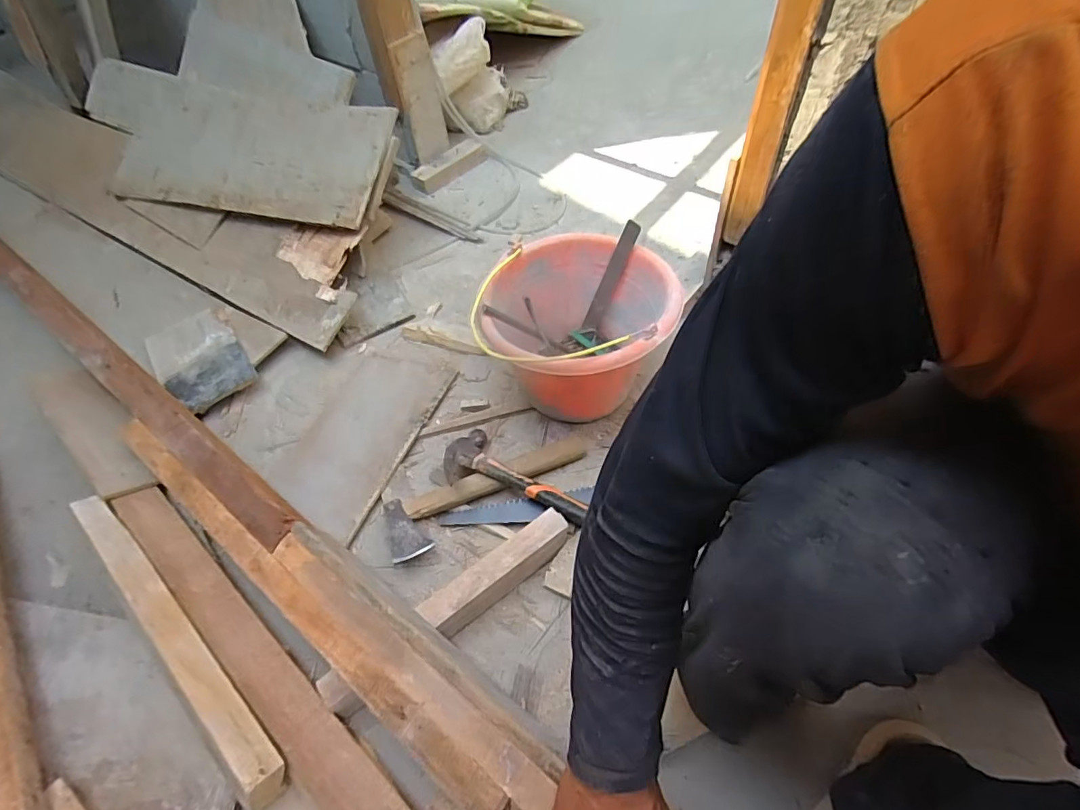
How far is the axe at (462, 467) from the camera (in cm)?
78.0
